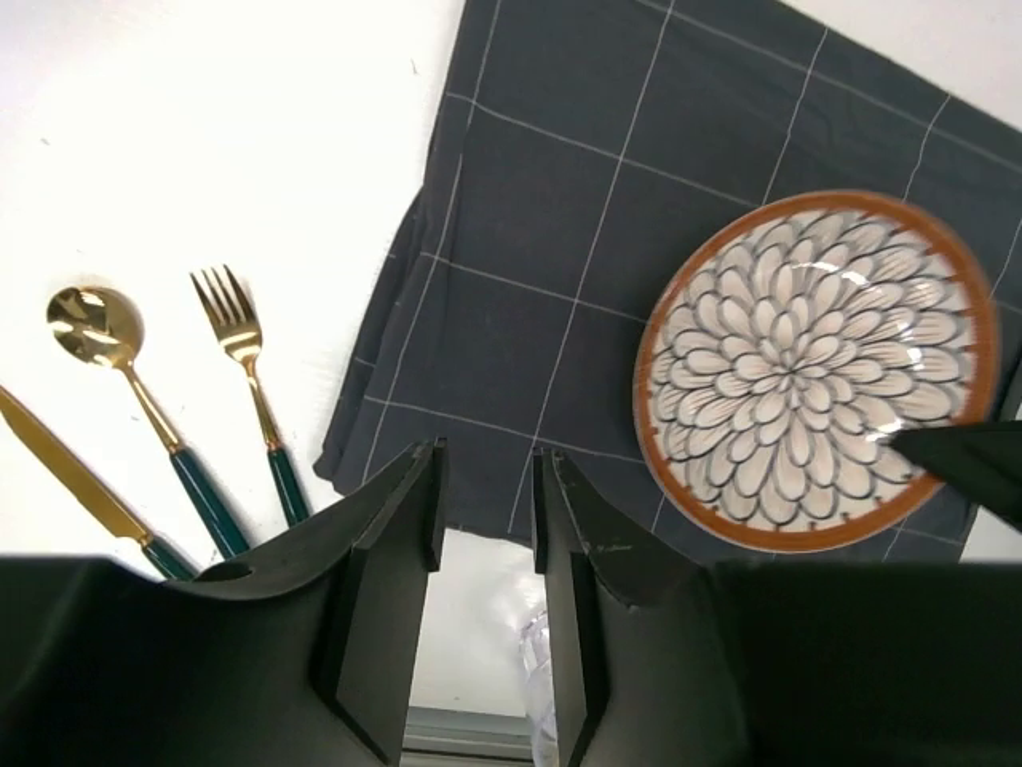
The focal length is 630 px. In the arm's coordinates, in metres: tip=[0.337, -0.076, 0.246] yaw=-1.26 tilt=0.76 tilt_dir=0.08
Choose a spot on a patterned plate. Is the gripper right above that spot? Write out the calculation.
Patterned plate: at (827, 326)
Going straight down, the gripper lands at: (418, 362)
Error right in the image ≈ 0.240 m
Error up in the image ≈ 0.023 m
Image right, in the arm's axes = (cos(yaw), sin(yaw)) = (cos(-1.26), sin(-1.26)) = (0.306, -0.952)
Image up, in the arm's axes = (-sin(yaw), cos(yaw)) = (0.952, 0.306)
Move = error right · image right + error up · image up = 0.240 · (0.306, -0.952) + 0.023 · (0.952, 0.306) = (0.095, -0.221) m
Target = tip + move = (0.337, -0.076) + (0.095, -0.221) = (0.432, -0.297) m
Distance to move = √(0.095² + (-0.221)²) = 0.241 m
Lined up (within 0.02 m)? 0.241 ≥ 0.02, so no
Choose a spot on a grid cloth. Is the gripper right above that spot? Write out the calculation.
Grid cloth: at (612, 128)
Going straight down, the gripper lands at: (418, 362)
Error right in the image ≈ 0.115 m
Error up in the image ≈ 0.138 m
Image right, in the arm's axes = (cos(yaw), sin(yaw)) = (cos(-1.26), sin(-1.26)) = (0.306, -0.952)
Image up, in the arm's axes = (-sin(yaw), cos(yaw)) = (0.952, 0.306)
Move = error right · image right + error up · image up = 0.115 · (0.306, -0.952) + 0.138 · (0.952, 0.306) = (0.167, -0.067) m
Target = tip + move = (0.337, -0.076) + (0.167, -0.067) = (0.504, -0.143) m
Distance to move = √(0.167² + (-0.067)²) = 0.180 m
Lined up (within 0.02 m)? 0.180 ≥ 0.02, so no
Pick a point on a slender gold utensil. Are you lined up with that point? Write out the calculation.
Slender gold utensil: at (98, 326)
Going straight down, the gripper lands at: (418, 362)
Error right in the image ≈ -0.171 m
Error up in the image ≈ 0.021 m
Image right, in the arm's axes = (cos(yaw), sin(yaw)) = (cos(-1.26), sin(-1.26)) = (0.306, -0.952)
Image up, in the arm's axes = (-sin(yaw), cos(yaw)) = (0.952, 0.306)
Move = error right · image right + error up · image up = -0.171 · (0.306, -0.952) + 0.021 · (0.952, 0.306) = (-0.032, 0.169) m
Target = tip + move = (0.337, -0.076) + (-0.032, 0.169) = (0.305, 0.093) m
Distance to move = √((-0.032)² + 0.169²) = 0.172 m
Lined up (within 0.02 m)? 0.172 ≥ 0.02, so no
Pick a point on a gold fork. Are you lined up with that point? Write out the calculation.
Gold fork: at (225, 302)
Going straight down, the gripper lands at: (418, 362)
Error right in the image ≈ -0.106 m
Error up in the image ≈ 0.034 m
Image right, in the arm's axes = (cos(yaw), sin(yaw)) = (cos(-1.26), sin(-1.26)) = (0.306, -0.952)
Image up, in the arm's axes = (-sin(yaw), cos(yaw)) = (0.952, 0.306)
Move = error right · image right + error up · image up = -0.106 · (0.306, -0.952) + 0.034 · (0.952, 0.306) = (0.000, 0.111) m
Target = tip + move = (0.337, -0.076) + (0.000, 0.111) = (0.337, 0.035) m
Distance to move = √(0.000² + 0.111²) = 0.111 m
Lined up (within 0.02 m)? 0.111 ≥ 0.02, so no
